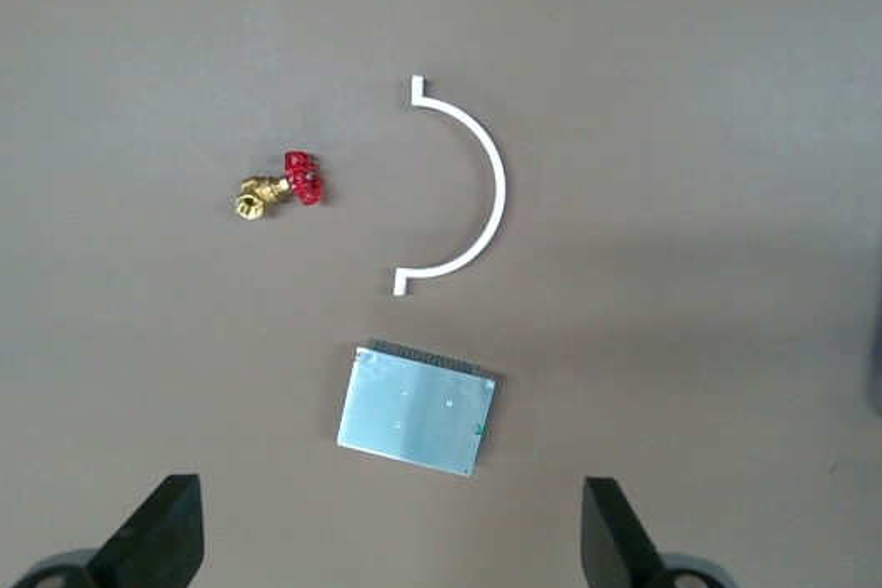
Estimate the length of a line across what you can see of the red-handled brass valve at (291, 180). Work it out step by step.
Physical size ≈ 7.5 cm
Opposite edges: (240, 192), (321, 173)
Size in pixels = sqrt((321 - 240)^2 + (192 - 173)^2) = 83 px
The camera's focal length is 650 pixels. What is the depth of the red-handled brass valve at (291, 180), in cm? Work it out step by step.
Distance from the camera = focal length * physical size / size in pixels = 650 * 7.5 / 83 = 58.7 cm
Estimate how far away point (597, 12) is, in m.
0.57
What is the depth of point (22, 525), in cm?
67.6
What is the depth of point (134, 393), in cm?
64.8
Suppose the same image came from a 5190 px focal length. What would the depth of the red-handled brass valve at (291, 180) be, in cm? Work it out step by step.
Distance from the camera = focal length * physical size / size in pixels = 5190 * 7.5 / 83 = 469.0 cm
